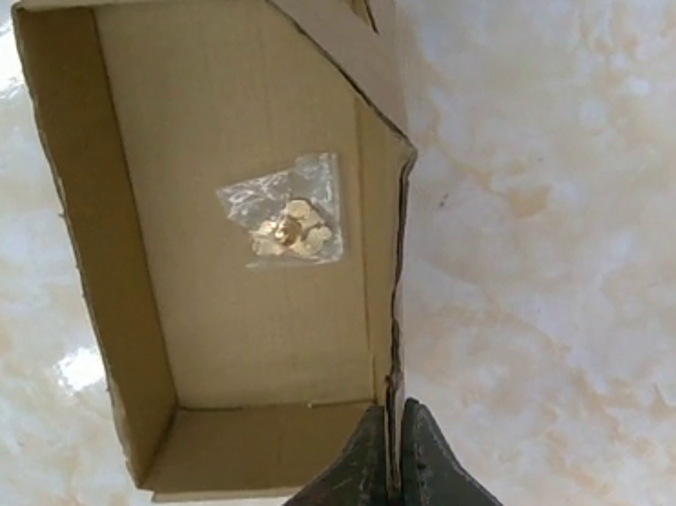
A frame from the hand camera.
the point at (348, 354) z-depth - 0.309 m.
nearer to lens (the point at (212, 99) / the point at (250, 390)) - The point at (212, 99).
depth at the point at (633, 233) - 0.318 m.
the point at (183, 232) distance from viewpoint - 0.288 m.
